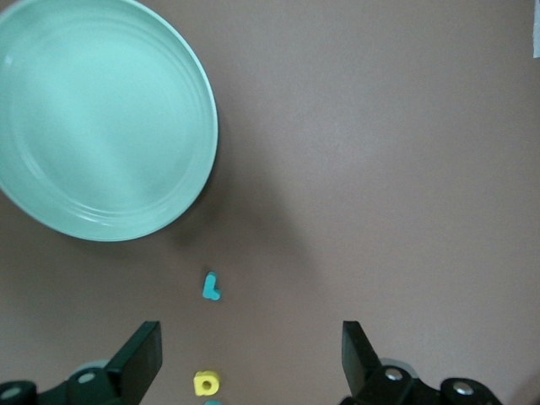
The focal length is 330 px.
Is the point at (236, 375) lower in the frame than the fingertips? yes
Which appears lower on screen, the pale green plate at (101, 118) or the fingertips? the fingertips
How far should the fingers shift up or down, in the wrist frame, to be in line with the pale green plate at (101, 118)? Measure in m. 0.128 up
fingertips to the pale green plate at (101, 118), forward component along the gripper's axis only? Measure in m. 0.132
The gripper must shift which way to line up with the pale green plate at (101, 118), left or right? left
